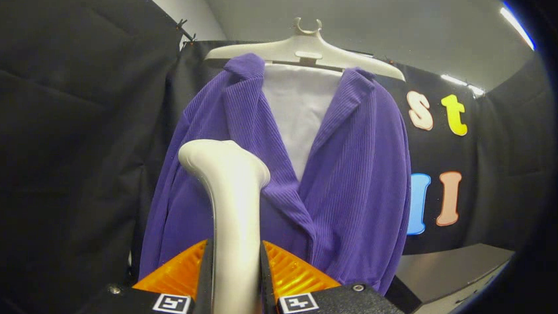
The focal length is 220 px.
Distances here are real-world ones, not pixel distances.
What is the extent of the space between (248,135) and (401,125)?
0.794ft

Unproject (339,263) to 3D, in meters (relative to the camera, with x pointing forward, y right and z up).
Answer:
(0.220, 0.077, -0.142)

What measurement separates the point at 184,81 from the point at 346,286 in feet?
3.381

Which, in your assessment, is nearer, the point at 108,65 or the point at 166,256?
the point at 166,256

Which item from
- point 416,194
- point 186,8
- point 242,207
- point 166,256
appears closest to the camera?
point 242,207

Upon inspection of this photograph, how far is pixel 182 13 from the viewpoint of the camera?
4.516 ft

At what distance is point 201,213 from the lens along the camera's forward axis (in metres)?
0.255

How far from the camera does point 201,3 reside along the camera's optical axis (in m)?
1.676

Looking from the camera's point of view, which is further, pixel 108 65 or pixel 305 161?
pixel 108 65

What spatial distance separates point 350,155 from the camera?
0.890 feet

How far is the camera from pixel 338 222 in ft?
0.815

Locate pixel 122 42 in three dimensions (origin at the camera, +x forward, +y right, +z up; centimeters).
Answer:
(57.6, -59.5, 53.0)

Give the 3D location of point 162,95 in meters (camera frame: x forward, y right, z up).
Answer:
(0.843, -0.520, 0.323)

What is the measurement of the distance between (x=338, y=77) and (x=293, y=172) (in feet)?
0.626

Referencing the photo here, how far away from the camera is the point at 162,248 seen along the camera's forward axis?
0.242m

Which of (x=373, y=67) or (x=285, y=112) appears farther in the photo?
(x=373, y=67)

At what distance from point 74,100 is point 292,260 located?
754 mm

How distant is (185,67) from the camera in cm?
92.5

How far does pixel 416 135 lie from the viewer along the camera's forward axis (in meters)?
0.870

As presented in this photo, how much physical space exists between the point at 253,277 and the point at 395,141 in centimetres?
27.5

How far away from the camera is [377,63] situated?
0.351 meters

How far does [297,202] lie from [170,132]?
71.1 centimetres

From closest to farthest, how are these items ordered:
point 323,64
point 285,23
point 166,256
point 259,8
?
1. point 166,256
2. point 323,64
3. point 259,8
4. point 285,23
